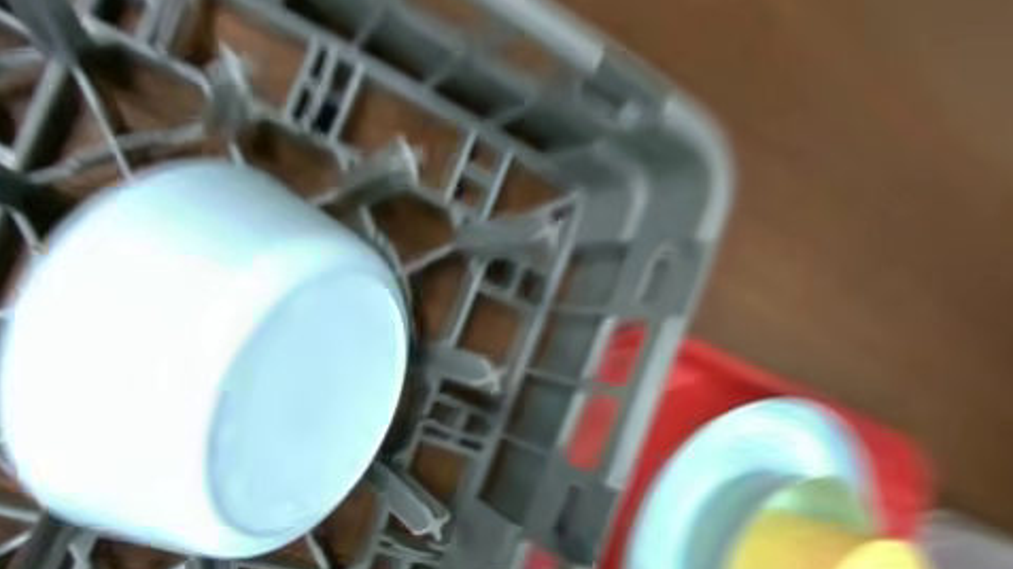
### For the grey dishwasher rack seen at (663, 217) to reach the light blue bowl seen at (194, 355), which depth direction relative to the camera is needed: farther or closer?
closer

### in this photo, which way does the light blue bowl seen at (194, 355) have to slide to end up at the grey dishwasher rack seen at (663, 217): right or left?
right

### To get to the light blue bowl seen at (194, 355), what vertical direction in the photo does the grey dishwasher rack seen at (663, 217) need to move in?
down

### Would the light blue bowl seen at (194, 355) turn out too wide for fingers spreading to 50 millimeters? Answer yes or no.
Yes.

